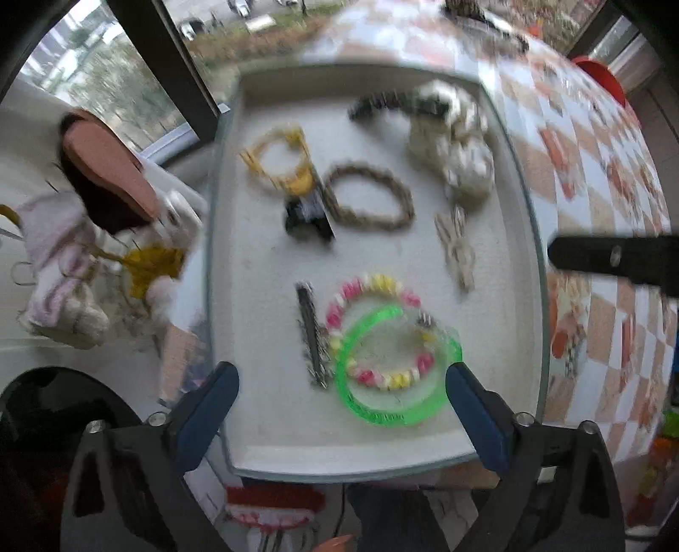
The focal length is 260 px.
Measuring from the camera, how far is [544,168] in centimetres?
18.6

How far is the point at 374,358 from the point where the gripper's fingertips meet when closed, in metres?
0.036

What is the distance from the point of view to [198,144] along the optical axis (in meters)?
0.617

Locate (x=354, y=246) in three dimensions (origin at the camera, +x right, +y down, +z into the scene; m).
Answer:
(0.008, -0.028, 0.166)

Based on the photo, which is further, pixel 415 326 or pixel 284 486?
pixel 284 486

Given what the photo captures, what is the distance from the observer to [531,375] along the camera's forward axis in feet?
0.475

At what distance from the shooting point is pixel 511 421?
6.3 cm

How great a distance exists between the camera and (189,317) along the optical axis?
6.61 inches

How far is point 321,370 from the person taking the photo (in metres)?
0.155

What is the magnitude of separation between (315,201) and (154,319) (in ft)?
1.774

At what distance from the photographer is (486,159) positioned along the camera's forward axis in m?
0.156

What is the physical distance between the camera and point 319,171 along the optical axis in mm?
171

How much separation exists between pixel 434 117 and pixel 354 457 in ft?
0.738

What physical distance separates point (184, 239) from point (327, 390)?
0.588 m

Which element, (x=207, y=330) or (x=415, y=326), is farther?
(x=415, y=326)

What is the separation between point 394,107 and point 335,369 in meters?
0.178

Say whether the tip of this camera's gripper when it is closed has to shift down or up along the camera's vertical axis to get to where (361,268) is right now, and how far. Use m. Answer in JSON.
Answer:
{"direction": "up", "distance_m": 0.048}

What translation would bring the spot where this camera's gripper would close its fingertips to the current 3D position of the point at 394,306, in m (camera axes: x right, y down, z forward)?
(0.032, -0.025, 0.029)

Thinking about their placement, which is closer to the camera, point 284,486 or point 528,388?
point 528,388

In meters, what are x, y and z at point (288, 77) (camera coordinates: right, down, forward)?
(-0.044, -0.174, 0.159)

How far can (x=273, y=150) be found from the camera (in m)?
0.172

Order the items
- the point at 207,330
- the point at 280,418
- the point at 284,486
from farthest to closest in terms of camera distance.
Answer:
the point at 284,486 > the point at 280,418 > the point at 207,330

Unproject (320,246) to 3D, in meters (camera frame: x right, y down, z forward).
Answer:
(-0.014, -0.028, 0.165)

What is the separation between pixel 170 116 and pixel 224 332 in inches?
57.70

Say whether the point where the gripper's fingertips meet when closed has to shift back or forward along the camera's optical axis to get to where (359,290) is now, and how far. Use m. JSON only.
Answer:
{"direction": "forward", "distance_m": 0.031}

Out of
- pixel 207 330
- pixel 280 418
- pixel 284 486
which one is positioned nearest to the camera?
pixel 207 330

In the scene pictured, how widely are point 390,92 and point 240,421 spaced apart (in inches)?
11.17
